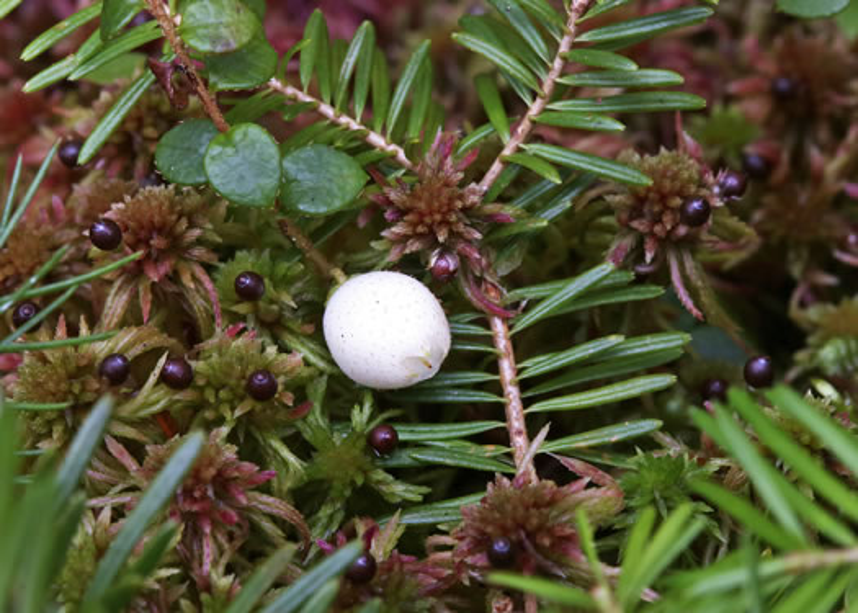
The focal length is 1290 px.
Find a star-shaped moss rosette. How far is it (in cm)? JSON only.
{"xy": [203, 502], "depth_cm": 7.6}
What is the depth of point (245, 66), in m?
0.079
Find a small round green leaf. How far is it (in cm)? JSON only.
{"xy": [321, 180], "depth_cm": 8.1}
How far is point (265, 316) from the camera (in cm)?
8.5
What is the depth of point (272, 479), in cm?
8.1
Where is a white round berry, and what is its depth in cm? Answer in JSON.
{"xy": [386, 331], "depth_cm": 7.9}
